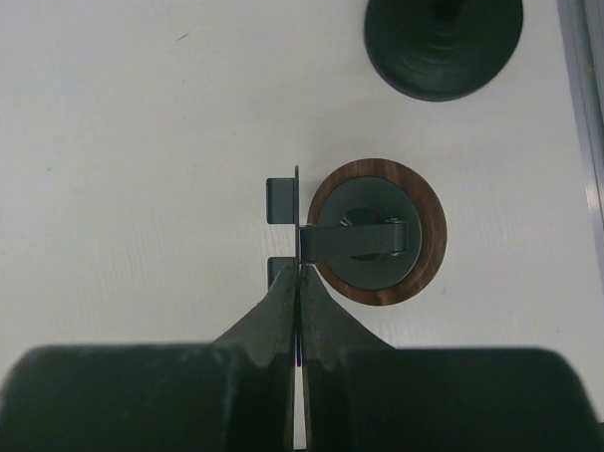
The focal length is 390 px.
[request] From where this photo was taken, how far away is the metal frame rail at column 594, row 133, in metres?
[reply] 0.300 m.
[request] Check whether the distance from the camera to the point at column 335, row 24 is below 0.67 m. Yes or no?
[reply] Yes.
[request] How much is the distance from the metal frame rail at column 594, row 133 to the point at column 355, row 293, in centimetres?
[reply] 23.2 cm.
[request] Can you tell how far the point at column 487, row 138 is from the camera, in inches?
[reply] 11.2 in.
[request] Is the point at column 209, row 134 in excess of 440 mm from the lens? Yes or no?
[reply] No.
